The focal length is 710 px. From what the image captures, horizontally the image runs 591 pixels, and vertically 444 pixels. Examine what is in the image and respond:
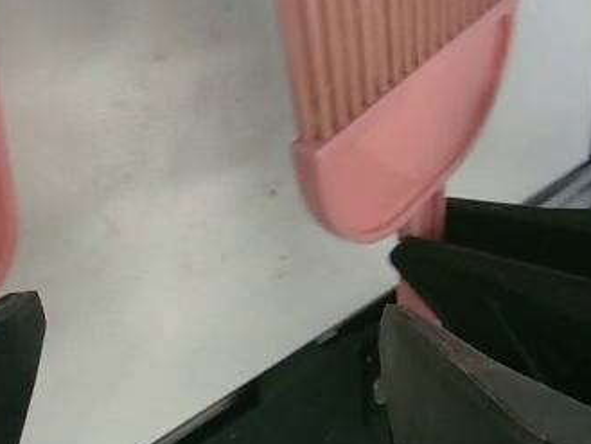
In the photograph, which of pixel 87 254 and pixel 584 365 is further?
pixel 87 254

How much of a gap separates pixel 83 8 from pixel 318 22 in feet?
0.449

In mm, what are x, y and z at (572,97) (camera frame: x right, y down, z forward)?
(239, -108, 638)

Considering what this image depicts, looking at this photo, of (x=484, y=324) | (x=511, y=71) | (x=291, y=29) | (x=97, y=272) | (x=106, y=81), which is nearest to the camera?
(x=291, y=29)

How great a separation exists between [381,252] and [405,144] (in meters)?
0.255

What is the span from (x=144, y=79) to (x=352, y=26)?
0.466 feet

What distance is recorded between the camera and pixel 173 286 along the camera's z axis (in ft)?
1.125

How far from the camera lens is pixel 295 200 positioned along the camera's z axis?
0.395 m

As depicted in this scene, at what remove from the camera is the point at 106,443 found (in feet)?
1.102

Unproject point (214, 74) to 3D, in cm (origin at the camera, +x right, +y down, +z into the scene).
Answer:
(-3.8, -6.9, 32.8)

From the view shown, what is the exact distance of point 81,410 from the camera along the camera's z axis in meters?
0.320

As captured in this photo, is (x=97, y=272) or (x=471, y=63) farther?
(x=97, y=272)

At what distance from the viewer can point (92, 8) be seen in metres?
0.274

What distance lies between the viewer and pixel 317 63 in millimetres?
177

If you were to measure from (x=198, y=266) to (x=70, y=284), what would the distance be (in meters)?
0.073

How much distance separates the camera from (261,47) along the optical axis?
34.7cm

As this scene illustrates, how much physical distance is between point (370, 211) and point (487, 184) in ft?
1.186

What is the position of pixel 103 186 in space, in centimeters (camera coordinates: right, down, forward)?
(-8.3, -1.5, 29.8)

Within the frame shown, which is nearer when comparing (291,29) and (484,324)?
(291,29)

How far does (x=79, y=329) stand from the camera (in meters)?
0.307

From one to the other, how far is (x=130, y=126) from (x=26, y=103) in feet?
0.163

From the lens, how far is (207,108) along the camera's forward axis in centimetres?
33.0

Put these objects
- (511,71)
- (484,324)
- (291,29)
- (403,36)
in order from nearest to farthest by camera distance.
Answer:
(291,29), (403,36), (484,324), (511,71)
